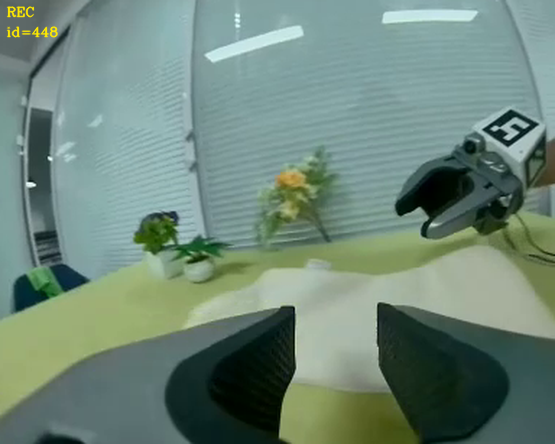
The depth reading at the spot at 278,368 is 10 cm.
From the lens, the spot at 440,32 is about 36 cm away.
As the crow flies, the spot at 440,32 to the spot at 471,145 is 52 cm.
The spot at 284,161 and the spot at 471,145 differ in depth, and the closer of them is the spot at 471,145.
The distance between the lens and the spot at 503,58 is 30 cm.
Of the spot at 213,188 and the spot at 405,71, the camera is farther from the spot at 213,188.
